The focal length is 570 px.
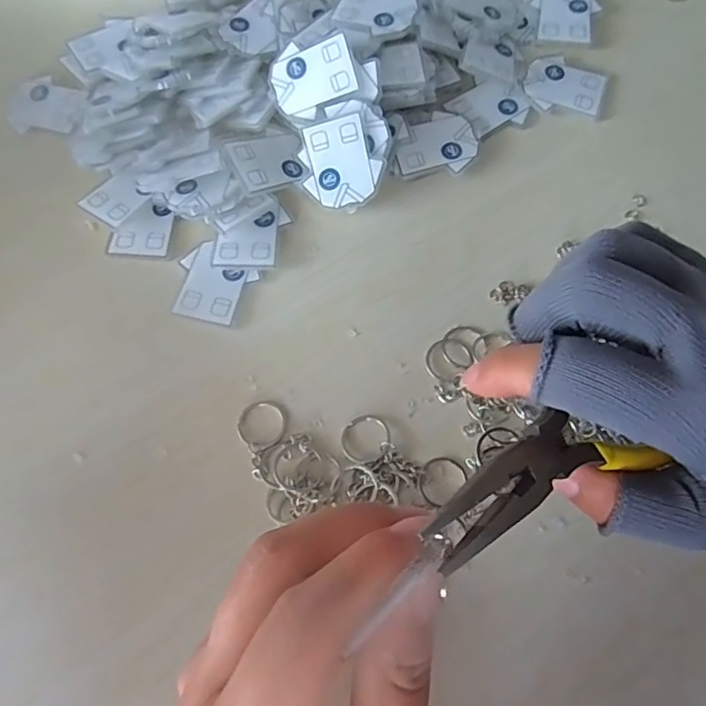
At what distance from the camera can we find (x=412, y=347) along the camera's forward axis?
302 millimetres

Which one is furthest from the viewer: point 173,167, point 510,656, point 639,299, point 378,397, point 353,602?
point 173,167

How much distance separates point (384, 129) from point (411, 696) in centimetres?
27.7

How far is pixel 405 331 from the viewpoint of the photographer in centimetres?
30.5

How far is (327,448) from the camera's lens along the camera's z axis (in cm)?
28.9

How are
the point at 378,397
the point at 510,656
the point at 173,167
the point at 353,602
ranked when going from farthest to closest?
the point at 173,167, the point at 378,397, the point at 510,656, the point at 353,602

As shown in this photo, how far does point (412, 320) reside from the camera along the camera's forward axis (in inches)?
12.09

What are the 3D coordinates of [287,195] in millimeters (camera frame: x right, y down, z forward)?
(-38, -94, 340)

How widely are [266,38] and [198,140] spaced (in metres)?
0.09

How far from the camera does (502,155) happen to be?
33.7 centimetres

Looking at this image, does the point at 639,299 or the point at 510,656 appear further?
the point at 510,656

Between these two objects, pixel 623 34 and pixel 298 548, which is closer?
pixel 298 548

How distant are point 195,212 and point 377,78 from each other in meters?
0.13

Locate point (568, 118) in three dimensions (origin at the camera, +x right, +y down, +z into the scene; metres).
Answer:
(0.134, -0.145, 0.341)

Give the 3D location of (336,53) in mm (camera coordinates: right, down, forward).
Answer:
(-9, -173, 327)

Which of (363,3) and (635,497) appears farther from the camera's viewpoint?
(363,3)

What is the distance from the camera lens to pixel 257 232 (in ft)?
1.08

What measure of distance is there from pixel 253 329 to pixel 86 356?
0.10 m

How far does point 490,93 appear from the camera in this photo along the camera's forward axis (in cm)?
34.7

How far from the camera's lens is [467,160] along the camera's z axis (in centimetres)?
33.1

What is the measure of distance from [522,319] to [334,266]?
0.16m

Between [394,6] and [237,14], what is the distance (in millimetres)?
104

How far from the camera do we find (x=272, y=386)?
0.30 metres
